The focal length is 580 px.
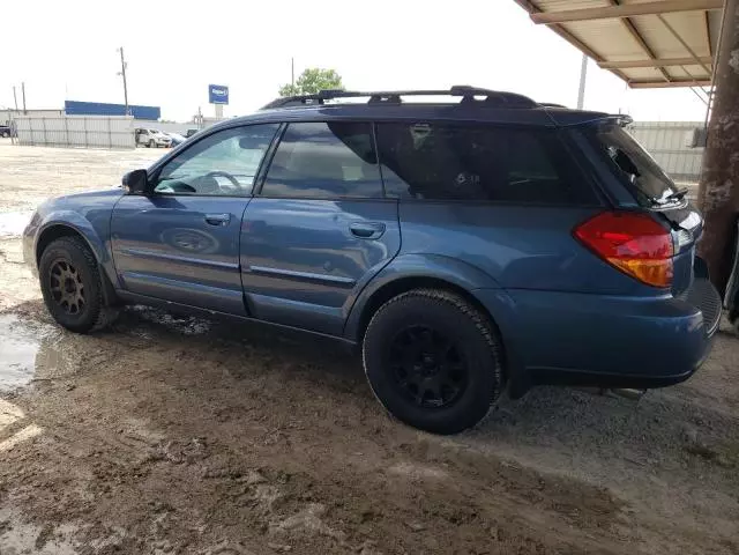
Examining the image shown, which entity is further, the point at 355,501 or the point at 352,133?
the point at 352,133

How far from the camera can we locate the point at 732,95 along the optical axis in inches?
185

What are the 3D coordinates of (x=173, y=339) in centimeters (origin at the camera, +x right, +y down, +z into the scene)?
(-151, 48, 445)

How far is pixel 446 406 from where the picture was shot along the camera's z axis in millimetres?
3021

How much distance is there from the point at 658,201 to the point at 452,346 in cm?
125

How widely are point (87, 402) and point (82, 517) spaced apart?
3.68 feet

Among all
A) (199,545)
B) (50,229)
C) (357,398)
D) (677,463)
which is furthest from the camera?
(50,229)

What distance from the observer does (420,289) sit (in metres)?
3.02

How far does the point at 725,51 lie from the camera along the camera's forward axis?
4.76 metres

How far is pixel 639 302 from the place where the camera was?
8.41 ft

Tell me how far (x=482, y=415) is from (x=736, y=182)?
3418 mm

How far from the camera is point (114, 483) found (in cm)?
260

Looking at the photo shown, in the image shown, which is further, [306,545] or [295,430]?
[295,430]

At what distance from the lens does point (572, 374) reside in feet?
9.02

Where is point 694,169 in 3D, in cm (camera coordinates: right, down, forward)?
(1224, -406, 2167)

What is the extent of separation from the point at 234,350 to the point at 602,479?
2583 mm

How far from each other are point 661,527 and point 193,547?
191 centimetres

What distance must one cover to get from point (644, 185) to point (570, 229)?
540 millimetres

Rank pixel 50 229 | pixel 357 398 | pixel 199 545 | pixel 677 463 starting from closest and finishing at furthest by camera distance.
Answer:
1. pixel 199 545
2. pixel 677 463
3. pixel 357 398
4. pixel 50 229

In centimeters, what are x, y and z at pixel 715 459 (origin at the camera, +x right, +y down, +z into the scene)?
(177, 93, 295)

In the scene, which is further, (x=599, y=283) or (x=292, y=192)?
(x=292, y=192)

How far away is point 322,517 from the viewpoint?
2416 millimetres

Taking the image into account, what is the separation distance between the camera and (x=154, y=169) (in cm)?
402
